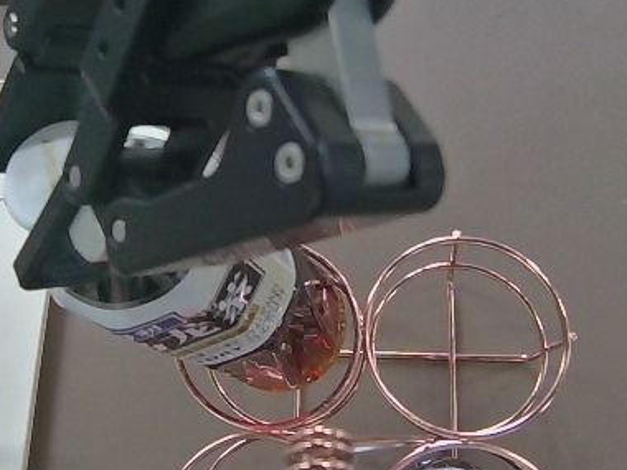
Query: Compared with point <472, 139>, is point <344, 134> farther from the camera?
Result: No.
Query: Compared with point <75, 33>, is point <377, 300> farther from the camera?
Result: Yes.
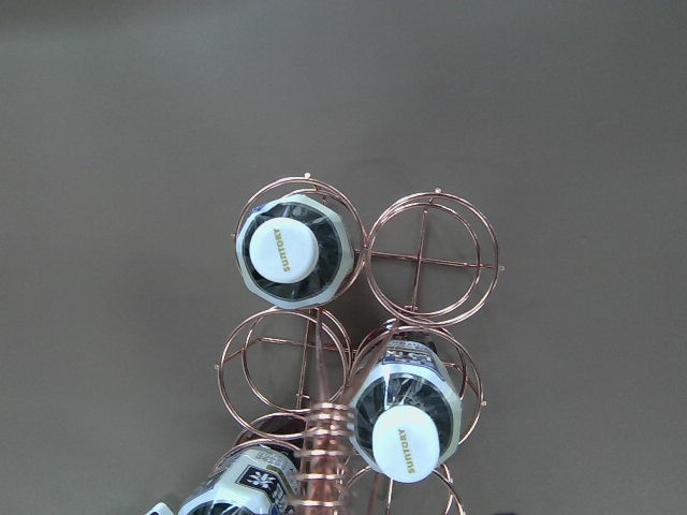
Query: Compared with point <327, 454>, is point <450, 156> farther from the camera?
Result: Yes.
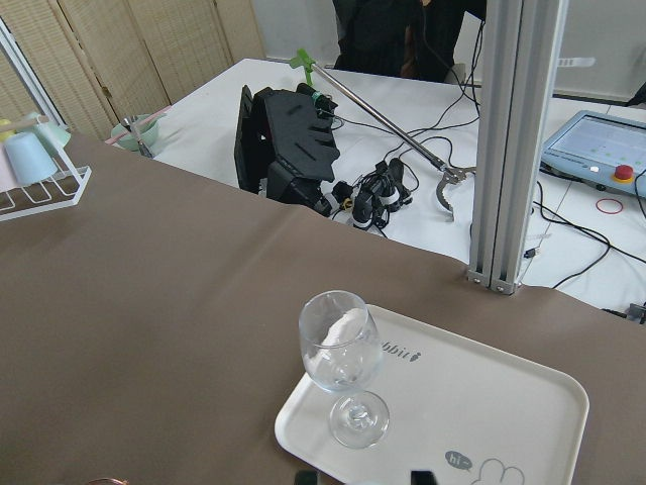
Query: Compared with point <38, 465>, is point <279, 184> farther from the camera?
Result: Yes.
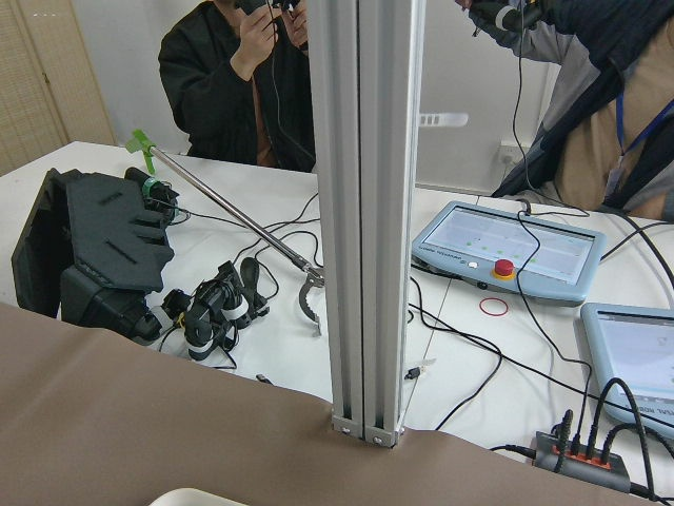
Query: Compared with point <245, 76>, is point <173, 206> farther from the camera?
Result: No.
